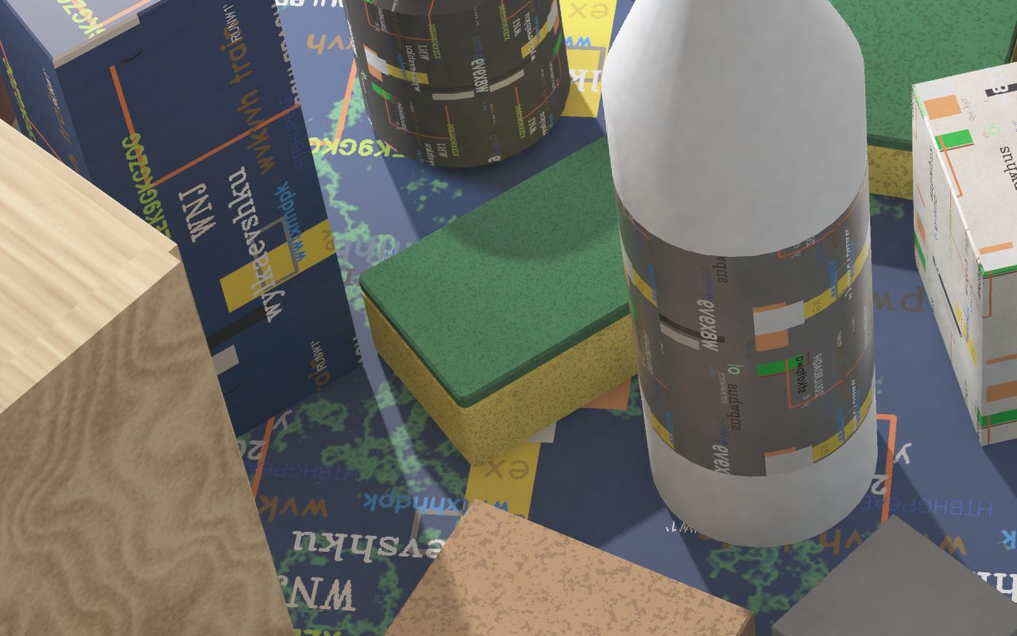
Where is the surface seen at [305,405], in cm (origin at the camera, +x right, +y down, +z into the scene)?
(-7.0, 3.0, 108.9)

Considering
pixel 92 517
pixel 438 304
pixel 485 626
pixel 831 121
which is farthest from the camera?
pixel 438 304

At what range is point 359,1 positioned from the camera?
109.2 centimetres

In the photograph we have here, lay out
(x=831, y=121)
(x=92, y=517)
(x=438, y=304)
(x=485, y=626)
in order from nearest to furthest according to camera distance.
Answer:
(x=92, y=517) → (x=831, y=121) → (x=485, y=626) → (x=438, y=304)

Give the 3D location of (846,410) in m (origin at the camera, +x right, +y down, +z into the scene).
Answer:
(0.106, 0.029, 0.993)

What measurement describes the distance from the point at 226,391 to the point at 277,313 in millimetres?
34

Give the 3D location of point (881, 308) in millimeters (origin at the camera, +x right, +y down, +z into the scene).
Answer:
(129, -3, 1087)

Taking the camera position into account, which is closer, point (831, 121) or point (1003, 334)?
point (831, 121)

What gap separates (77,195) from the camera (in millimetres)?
822

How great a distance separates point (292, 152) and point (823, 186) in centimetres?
18.9

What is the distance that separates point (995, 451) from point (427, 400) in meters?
0.191

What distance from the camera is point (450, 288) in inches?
41.82

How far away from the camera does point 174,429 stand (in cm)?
83.9

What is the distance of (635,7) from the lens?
2.930 feet

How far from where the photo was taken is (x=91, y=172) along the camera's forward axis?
3.142 feet

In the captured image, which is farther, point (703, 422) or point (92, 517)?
point (703, 422)

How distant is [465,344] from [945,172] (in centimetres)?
16.8

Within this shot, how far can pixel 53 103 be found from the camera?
37.40 inches

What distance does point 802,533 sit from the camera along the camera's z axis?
1028mm

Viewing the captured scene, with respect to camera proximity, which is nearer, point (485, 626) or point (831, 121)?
point (831, 121)

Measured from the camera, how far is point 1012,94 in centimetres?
102.0

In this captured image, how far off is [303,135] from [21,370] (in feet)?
0.764

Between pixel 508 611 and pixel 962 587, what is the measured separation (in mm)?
142
